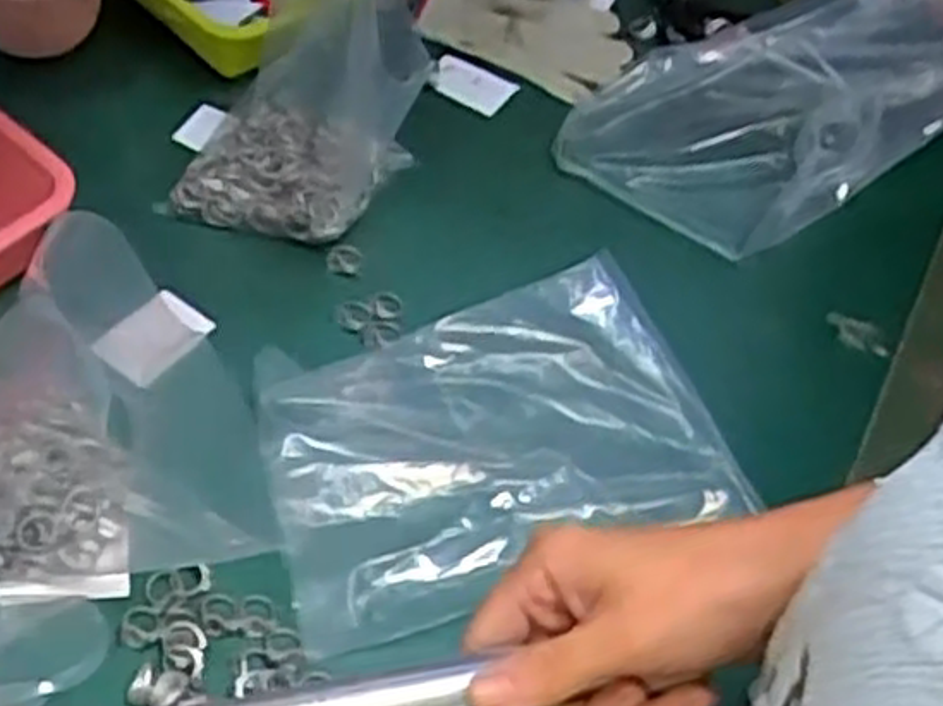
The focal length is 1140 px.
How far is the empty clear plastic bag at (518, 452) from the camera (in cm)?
71.4
